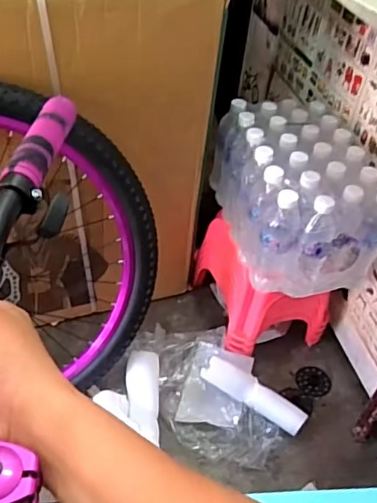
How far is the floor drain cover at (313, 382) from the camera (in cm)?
118.1
